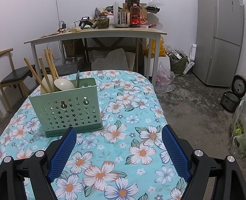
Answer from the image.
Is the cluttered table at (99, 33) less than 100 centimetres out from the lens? yes
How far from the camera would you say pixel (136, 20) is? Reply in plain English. The scene depth at pixel (136, 20) is 109.3 centimetres.
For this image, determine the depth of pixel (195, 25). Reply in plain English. The distance between the lens and pixel (195, 25) is 168.4 centimetres.
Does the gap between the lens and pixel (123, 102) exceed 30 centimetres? yes
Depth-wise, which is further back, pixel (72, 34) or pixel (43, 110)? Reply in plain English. When pixel (72, 34) and pixel (43, 110) are compared by camera distance, the farther is pixel (72, 34).
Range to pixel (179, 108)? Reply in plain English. The estimated depth of pixel (179, 108) from the camera is 123.9 centimetres.
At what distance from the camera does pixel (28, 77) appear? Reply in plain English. Pixel (28, 77) lies at roughly 145.7 centimetres from the camera.
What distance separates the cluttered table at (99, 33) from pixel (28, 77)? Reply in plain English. The estimated distance from pixel (28, 77) to the cluttered table at (99, 33) is 139.6 centimetres.
